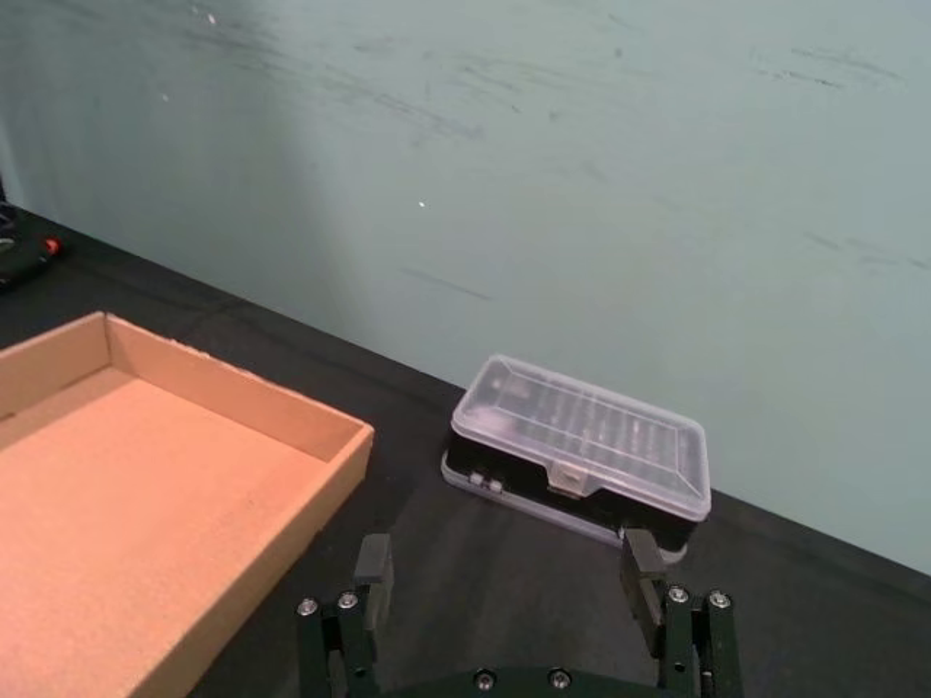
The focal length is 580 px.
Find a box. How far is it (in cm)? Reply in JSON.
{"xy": [589, 458], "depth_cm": 32.8}
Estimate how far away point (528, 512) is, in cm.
34.7
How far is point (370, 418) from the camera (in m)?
0.396
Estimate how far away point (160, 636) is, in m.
0.240
